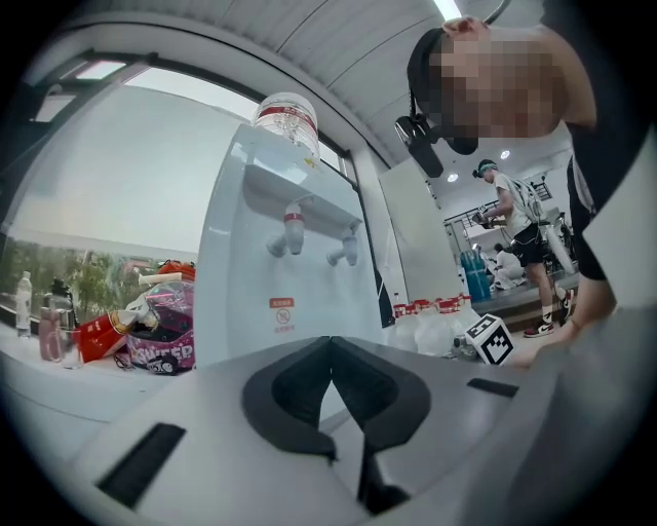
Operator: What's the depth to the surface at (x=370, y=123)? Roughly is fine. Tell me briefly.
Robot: The surface at (x=370, y=123) is at a depth of 172 cm.
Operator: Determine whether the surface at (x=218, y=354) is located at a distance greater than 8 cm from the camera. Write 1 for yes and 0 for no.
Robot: 1
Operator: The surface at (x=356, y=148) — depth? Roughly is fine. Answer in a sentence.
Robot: In this image, the depth of the surface at (x=356, y=148) is roughly 181 cm.
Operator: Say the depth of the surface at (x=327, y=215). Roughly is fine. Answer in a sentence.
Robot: In this image, the depth of the surface at (x=327, y=215) is roughly 28 cm.
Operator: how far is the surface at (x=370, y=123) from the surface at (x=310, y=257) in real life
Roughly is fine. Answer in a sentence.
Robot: The actual distance between the surface at (x=310, y=257) and the surface at (x=370, y=123) is close to 252 cm.
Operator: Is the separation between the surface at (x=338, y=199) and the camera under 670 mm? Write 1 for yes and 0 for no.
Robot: 1
